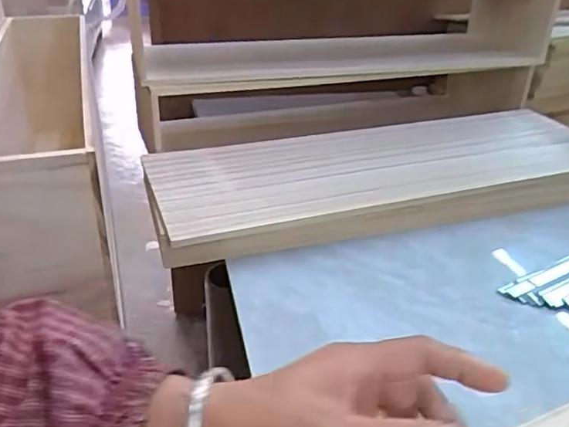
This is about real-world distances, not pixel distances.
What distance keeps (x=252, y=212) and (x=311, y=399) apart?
33.2 centimetres

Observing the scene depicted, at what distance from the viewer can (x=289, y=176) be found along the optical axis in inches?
25.03

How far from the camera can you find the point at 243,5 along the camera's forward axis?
0.736m

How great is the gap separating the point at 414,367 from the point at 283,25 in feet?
2.199

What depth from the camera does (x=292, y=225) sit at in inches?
22.16

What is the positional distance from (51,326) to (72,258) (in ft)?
0.621

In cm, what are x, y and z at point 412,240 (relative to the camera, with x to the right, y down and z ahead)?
(14.5, 3.1, 62.2)

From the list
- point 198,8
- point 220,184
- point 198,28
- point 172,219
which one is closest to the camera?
point 172,219

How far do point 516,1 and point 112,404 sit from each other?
0.867 m

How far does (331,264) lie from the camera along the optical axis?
22.63 inches

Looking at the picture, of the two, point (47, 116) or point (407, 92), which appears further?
point (407, 92)

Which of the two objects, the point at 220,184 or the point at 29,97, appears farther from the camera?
the point at 29,97

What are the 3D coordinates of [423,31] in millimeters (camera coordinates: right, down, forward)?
(261, -342, 1028)

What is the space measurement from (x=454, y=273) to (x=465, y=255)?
3.5 centimetres

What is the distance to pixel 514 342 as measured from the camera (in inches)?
19.47

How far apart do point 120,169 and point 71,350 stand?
2221mm

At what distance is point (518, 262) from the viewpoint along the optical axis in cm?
58.6

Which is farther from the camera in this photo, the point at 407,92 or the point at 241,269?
the point at 407,92

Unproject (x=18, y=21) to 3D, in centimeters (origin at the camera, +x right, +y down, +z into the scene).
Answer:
(-42.4, -30.7, 85.9)

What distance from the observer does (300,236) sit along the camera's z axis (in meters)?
0.587

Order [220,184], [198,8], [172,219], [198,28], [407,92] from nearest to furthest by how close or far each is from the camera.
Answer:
[172,219] → [220,184] → [198,8] → [198,28] → [407,92]

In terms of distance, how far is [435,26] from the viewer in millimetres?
1071

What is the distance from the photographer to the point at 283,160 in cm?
66.5
